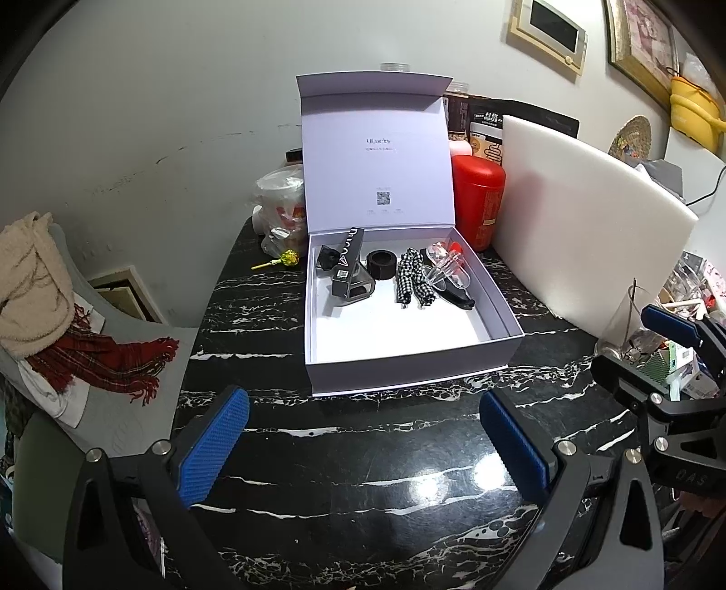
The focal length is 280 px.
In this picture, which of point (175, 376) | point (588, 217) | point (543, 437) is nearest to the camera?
point (543, 437)

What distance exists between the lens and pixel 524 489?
0.064 m

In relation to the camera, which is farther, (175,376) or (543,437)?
(175,376)

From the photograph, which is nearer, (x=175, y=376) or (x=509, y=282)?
(x=509, y=282)

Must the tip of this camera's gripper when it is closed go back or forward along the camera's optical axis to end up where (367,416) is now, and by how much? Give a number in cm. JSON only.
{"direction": "forward", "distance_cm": 13.0}

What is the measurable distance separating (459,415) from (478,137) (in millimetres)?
476

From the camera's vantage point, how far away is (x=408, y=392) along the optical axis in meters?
0.278

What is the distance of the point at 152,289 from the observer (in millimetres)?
705

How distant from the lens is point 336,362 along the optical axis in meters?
0.239

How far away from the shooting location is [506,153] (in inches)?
13.96

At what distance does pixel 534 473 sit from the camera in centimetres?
6.0

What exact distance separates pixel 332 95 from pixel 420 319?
0.358 metres

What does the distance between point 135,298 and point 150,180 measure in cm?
41.2

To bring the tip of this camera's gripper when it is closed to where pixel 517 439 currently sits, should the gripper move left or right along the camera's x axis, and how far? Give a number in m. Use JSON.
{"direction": "right", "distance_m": 0.051}

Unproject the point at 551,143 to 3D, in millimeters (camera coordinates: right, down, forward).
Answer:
(249, -215, 256)

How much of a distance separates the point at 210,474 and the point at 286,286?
13.66 inches

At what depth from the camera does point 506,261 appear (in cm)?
43.0

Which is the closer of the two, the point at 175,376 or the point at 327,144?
the point at 327,144

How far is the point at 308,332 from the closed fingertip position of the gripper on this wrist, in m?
0.148

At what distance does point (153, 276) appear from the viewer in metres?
0.673

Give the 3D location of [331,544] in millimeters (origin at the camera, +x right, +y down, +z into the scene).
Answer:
(-26, 200, 170)

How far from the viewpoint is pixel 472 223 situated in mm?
410

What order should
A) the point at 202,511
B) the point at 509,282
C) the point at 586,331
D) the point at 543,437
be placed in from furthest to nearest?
1. the point at 509,282
2. the point at 586,331
3. the point at 202,511
4. the point at 543,437

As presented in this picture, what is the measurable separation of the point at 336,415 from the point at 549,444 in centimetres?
22.4

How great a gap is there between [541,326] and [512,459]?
0.329 m

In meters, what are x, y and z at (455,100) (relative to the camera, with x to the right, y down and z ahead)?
(0.162, -0.357, 0.366)

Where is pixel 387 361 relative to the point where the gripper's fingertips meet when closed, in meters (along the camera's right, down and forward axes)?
(0.023, 0.014, 0.116)
